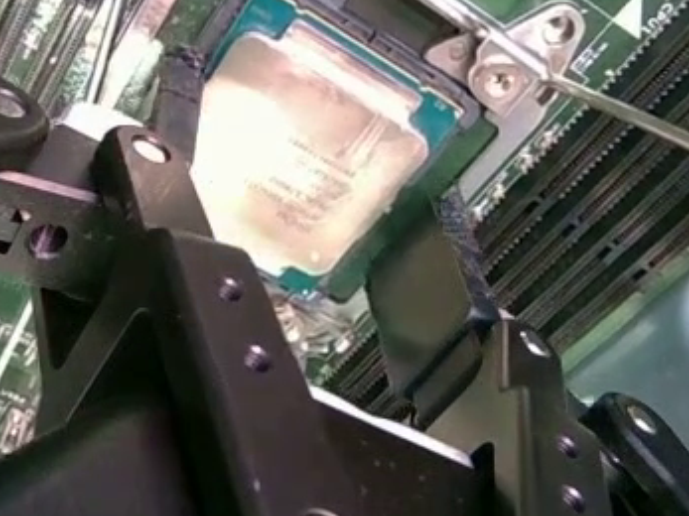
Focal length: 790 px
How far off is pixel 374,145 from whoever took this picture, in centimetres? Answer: 14.8 cm
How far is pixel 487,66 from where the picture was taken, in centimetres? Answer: 14.2 cm
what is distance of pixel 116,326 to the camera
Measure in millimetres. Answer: 91 mm
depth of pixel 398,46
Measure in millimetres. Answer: 144 mm
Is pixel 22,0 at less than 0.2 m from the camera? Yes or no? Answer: yes
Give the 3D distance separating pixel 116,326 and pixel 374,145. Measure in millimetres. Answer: 72 mm
